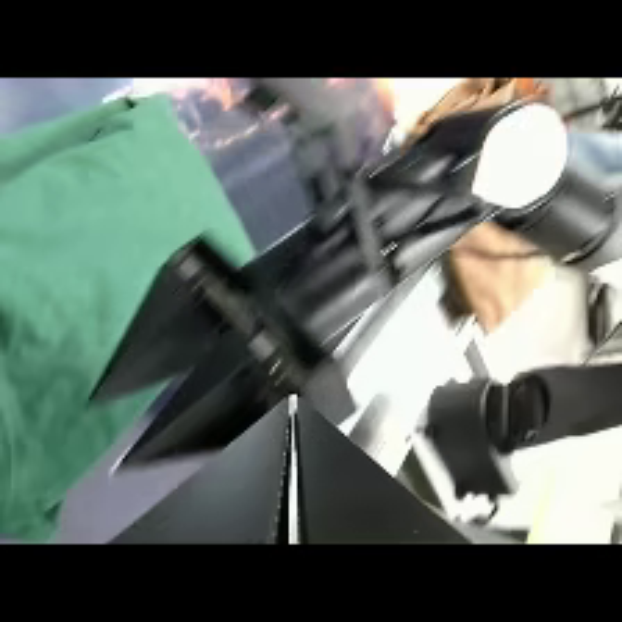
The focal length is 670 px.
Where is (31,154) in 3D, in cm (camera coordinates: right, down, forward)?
(-18.5, -12.0, 47.8)

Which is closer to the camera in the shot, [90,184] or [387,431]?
[90,184]

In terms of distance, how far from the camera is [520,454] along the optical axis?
0.751 m

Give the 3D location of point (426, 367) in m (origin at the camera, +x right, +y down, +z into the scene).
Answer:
(0.171, 0.058, 0.835)

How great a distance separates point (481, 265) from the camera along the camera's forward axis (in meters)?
0.892

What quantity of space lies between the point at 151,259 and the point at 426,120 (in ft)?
1.470

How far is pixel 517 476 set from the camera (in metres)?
0.770

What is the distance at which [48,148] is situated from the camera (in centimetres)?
48.8

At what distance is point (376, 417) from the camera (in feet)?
2.442

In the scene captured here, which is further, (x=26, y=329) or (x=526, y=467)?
(x=526, y=467)

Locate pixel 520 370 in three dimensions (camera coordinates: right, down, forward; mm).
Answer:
(358, 76, 1031)

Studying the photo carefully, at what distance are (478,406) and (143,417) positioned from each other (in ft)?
1.300

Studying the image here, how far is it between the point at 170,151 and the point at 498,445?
1.542 feet

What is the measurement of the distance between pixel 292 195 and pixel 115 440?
0.323 meters

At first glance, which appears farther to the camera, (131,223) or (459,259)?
(459,259)

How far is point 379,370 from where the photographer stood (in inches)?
30.02

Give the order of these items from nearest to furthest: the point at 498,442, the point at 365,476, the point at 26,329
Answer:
1. the point at 365,476
2. the point at 26,329
3. the point at 498,442

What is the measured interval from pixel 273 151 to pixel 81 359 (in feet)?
1.007

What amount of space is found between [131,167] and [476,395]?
0.451m

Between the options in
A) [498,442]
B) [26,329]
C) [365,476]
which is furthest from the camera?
[498,442]

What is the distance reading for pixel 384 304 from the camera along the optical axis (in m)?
0.803

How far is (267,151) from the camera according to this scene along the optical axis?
668 millimetres

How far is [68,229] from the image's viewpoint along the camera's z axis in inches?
19.34
